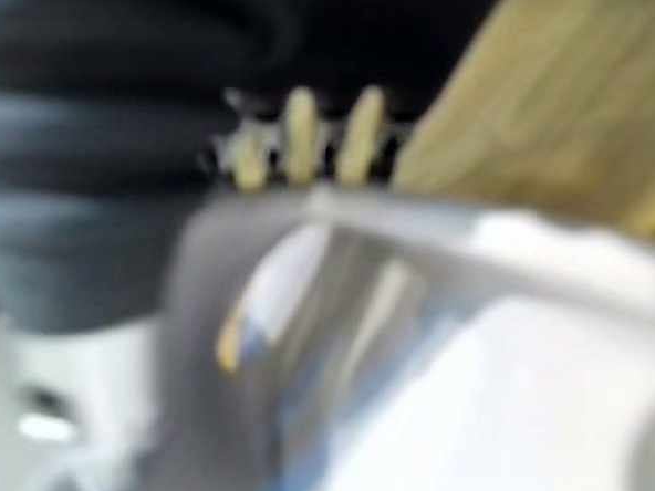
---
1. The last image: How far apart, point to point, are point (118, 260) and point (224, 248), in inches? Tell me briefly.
They're about 2.7 inches apart.
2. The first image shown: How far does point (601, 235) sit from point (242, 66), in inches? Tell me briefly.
Just about 4.7 inches.
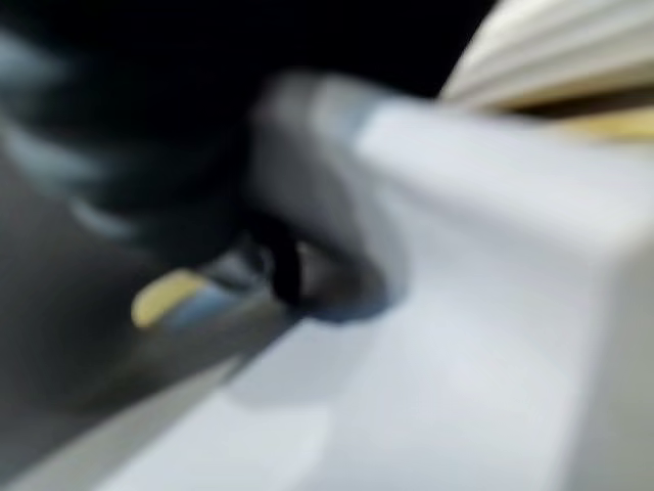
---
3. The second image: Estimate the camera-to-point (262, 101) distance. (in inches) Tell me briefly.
2.9 inches from the camera.
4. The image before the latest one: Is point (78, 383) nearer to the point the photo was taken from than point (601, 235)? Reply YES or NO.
YES.
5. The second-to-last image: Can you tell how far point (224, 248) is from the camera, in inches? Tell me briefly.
Looks like 5.5 inches.
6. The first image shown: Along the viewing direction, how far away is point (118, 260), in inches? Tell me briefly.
It's 2.9 inches away.
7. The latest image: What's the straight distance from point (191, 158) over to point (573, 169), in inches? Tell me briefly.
Best guess: 3.3 inches.
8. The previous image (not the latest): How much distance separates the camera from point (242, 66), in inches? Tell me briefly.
Roughly 2.9 inches.
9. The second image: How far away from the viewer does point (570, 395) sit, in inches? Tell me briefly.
About 3.3 inches.
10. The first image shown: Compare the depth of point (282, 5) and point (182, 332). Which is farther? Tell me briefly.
Point (182, 332), it's more distant.
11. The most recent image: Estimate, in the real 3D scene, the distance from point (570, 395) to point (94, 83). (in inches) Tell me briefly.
roughly 5.0 inches
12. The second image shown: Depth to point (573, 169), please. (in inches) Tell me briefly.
Close to 2.9 inches.
